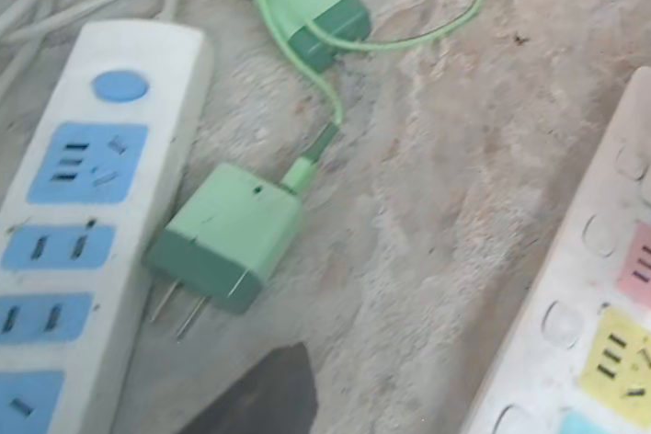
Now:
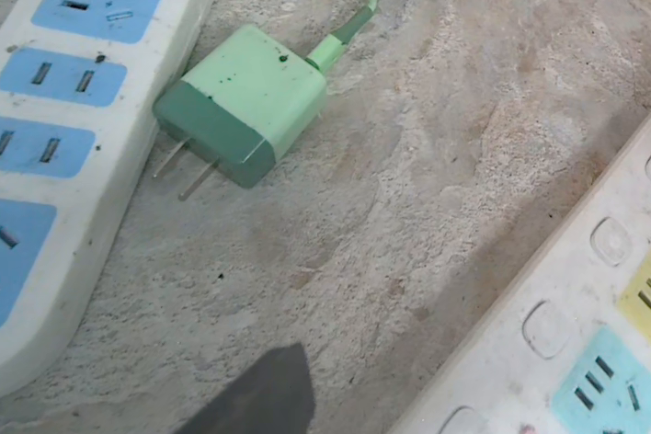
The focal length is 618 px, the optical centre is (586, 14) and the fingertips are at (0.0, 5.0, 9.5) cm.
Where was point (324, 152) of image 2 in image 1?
[308, 266]
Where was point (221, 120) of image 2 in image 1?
[205, 260]
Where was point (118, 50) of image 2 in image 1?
[106, 211]
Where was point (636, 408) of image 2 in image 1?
out of view
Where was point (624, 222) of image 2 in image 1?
[571, 301]
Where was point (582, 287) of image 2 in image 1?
[542, 380]
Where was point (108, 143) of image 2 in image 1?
[105, 301]
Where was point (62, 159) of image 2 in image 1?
[65, 324]
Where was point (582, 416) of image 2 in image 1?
out of view
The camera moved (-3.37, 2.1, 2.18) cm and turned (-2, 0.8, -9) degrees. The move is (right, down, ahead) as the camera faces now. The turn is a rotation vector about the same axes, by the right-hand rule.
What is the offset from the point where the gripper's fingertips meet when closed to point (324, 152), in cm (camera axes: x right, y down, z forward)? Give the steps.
Match in image 1: (308, 266)
Lens distortion: small
Corrected for the turn = (308, 266) rotated by (2, -0.8, 9) degrees = (267, 196)
Disparity in x = 267 - 324 = -57 px
Pixels from centre = 267 - 586 = -319 px
Depth = (focal length × move right - pixels from centre × move ahead) / disparity = (618 × (-3.37) - (-319) × 2.18) / (-57) = (-2082.66 - (-695.42)) / (-57) = -1387.24 / (-57) = 24.3 cm
Right of the camera ≈ -10.2 cm
Down from the camera ≈ 5.0 cm
Offset = (right, down, depth) - fingertips = (-10.2, 5.0, 24.3) - (0.0, 5.0, 9.5) = (-10.2, 0.0, 14.8) cm
Would the fingertips close on that exact spot? no
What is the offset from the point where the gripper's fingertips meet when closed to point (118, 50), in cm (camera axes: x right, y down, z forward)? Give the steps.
Match in image 1: (106, 211)
Lens distortion: small, but non-square pixels can throw off triangulation
Estimated depth ≈ 21.6 cm
Right of the camera ≈ -16.3 cm
Down from the camera ≈ 1.1 cm
Offset = (right, down, depth) - fingertips = (-16.3, 1.1, 21.6) - (0.0, 5.0, 9.5) = (-16.3, -3.9, 12.1) cm
Would the fingertips close on that exact spot? no
